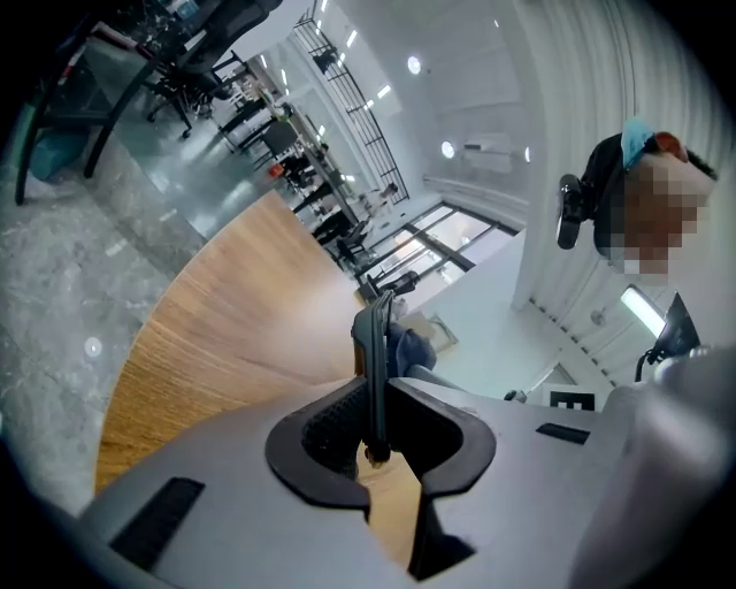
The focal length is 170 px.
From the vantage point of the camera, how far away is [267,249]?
0.983 ft

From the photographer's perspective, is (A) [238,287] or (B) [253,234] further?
(B) [253,234]

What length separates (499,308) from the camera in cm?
275.8

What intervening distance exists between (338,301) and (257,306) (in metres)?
0.358

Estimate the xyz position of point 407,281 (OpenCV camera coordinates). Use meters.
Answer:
(0.607, -0.199, 2.952)

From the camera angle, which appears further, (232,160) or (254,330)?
(232,160)

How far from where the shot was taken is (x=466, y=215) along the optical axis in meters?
5.065

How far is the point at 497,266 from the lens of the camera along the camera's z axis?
322.6cm

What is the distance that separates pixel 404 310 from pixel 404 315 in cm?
12.4

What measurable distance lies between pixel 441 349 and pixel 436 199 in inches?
221.53

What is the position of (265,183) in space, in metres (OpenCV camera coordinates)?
(-1.765, -1.805, 2.331)

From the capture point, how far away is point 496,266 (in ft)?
10.598

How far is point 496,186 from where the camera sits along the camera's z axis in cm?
402.4

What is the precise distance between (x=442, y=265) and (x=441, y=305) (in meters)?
1.442

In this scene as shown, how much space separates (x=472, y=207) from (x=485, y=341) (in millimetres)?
4416

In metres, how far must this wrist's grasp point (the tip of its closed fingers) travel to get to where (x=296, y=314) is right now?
0.205

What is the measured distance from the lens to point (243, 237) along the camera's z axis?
239 mm

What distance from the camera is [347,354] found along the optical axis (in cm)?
35.5

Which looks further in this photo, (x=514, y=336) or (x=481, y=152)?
(x=481, y=152)

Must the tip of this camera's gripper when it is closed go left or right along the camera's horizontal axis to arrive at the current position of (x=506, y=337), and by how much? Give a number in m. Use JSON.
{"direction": "right", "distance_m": 2.236}

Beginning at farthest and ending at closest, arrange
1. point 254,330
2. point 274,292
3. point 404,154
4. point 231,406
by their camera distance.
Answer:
point 404,154 → point 274,292 → point 254,330 → point 231,406

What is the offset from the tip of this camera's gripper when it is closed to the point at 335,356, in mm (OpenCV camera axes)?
(-75, 61, 191)

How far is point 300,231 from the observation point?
627mm

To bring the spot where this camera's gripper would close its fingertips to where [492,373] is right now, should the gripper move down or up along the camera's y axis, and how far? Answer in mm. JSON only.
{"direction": "down", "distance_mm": 1211}

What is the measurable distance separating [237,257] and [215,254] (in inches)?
1.59

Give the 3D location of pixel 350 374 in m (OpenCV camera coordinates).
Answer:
(-0.041, 0.153, 0.308)

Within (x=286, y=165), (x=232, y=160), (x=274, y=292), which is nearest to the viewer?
(x=274, y=292)
